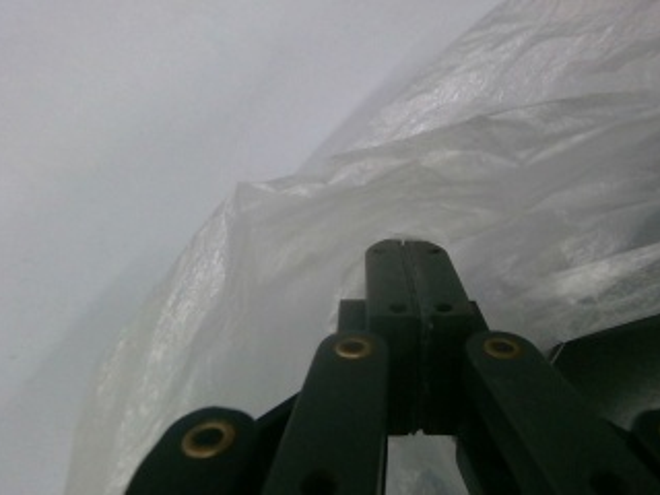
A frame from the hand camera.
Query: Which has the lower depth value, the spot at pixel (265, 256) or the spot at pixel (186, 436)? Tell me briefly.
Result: The spot at pixel (186, 436), it seems.
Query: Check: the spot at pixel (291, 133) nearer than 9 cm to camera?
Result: no
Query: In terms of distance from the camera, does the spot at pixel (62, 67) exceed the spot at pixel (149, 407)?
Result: yes
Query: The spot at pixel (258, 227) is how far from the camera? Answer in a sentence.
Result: I'd say 15.5 cm.
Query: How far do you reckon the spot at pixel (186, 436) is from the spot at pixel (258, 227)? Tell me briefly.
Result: Around 10.1 cm, point to point.
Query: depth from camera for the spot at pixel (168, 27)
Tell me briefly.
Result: 21.0 cm, roughly.
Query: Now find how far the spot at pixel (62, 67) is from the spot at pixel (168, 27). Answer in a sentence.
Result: It comes to 4.8 cm.
